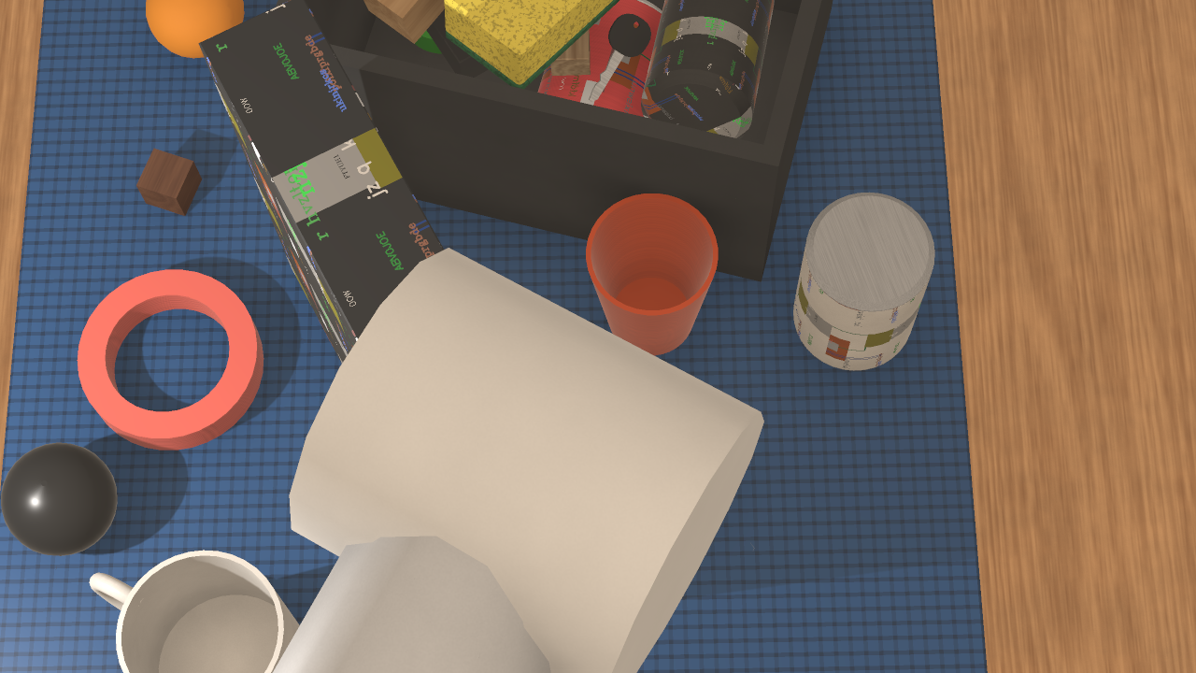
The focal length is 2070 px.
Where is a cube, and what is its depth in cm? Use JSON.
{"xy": [169, 181], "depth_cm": 129.8}
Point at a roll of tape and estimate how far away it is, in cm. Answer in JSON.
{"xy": [137, 308], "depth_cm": 127.9}
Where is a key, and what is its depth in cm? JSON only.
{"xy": [622, 46], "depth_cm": 125.2}
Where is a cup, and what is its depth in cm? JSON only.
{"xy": [651, 268], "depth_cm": 128.5}
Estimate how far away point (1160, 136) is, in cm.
220.2
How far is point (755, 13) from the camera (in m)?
1.248
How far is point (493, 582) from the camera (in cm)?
60.2
